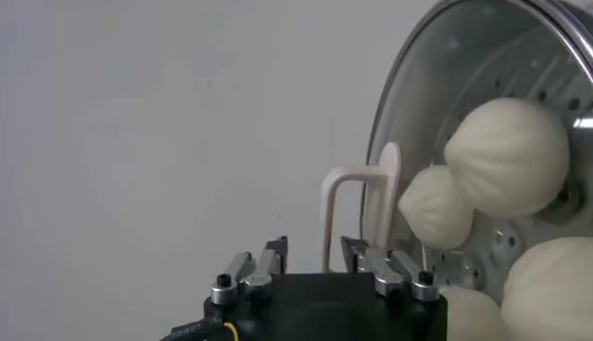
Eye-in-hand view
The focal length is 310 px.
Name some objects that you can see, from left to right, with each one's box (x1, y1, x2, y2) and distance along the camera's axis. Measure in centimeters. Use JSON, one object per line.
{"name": "metal steamer pot", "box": [367, 0, 593, 302], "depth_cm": 24.3}
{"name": "white steamed bun", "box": [398, 166, 473, 249], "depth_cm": 26.4}
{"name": "white steamed bun", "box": [443, 287, 508, 341], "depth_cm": 20.8}
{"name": "white steamed bun", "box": [445, 98, 569, 218], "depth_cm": 18.2}
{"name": "white steamed bun", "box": [501, 237, 593, 341], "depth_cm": 13.2}

